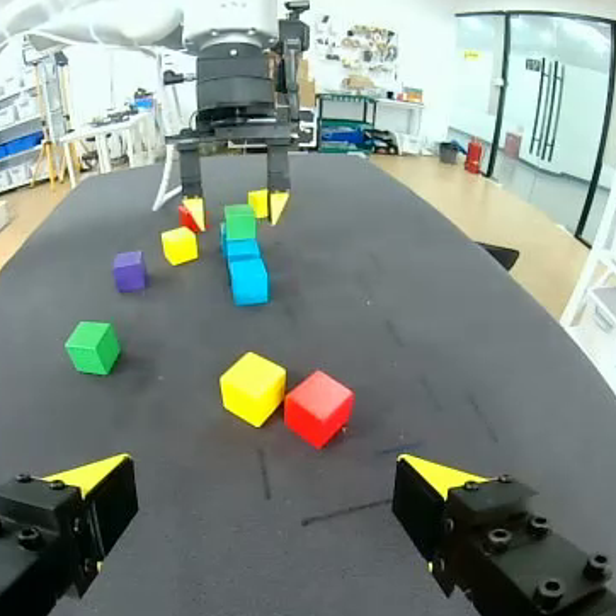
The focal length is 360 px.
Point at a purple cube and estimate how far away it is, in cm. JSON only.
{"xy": [128, 266], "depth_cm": 32.8}
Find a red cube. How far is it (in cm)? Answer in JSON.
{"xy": [319, 405], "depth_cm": 20.3}
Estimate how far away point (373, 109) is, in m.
4.019
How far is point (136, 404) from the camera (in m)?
0.239
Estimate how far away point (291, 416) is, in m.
0.216
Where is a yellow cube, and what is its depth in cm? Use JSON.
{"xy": [254, 385], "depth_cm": 21.5}
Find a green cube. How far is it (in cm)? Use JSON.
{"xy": [91, 346], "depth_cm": 24.0}
